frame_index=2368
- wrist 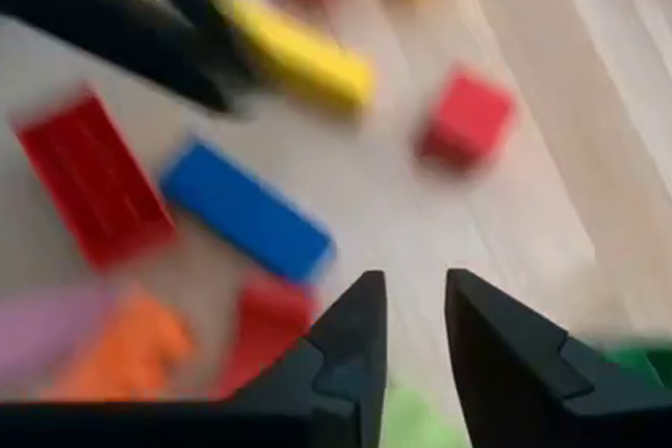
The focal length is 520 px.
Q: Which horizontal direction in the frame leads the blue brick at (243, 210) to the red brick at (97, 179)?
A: left
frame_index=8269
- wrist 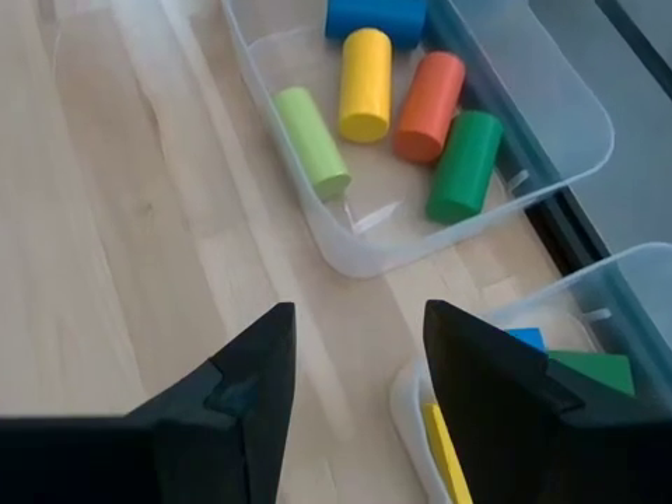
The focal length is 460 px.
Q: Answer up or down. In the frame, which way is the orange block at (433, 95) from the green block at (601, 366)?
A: up
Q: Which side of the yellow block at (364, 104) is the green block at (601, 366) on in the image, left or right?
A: right
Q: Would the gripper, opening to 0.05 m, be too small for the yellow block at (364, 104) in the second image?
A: no
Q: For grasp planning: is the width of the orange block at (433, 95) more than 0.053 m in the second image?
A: no
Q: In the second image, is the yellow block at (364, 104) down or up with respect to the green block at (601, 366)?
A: up
